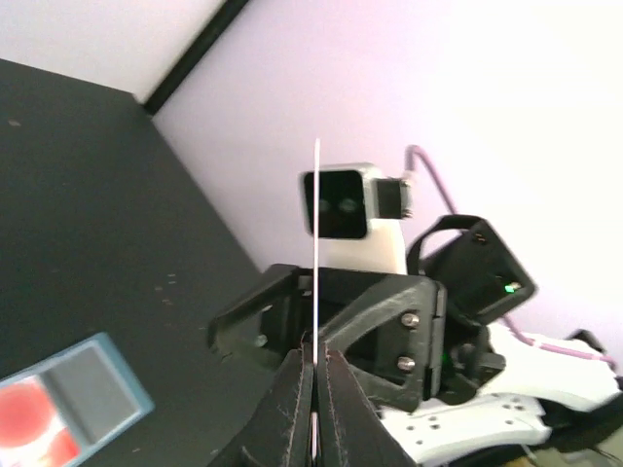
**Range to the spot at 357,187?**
0.211m.

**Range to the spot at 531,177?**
0.647m.

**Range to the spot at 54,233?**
0.473m.

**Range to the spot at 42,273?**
0.431m.

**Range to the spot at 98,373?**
0.407m.

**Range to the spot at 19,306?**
0.392m.

